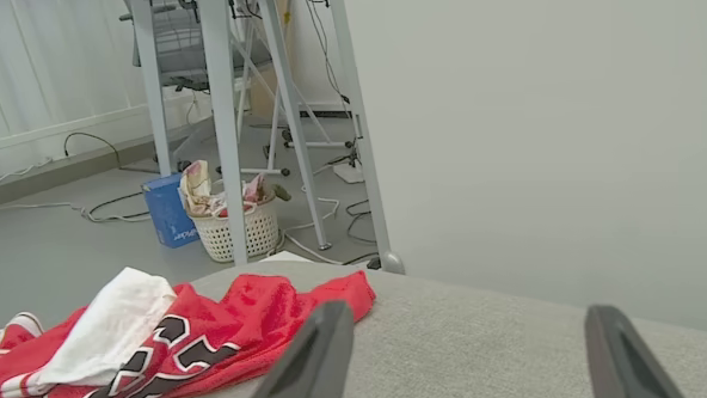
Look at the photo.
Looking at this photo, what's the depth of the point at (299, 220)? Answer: 187.2 cm
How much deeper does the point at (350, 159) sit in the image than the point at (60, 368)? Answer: 209.5 cm
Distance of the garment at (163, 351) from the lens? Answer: 40.4 cm
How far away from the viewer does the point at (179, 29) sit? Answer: 267.6 cm
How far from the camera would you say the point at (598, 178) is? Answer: 60.6 cm
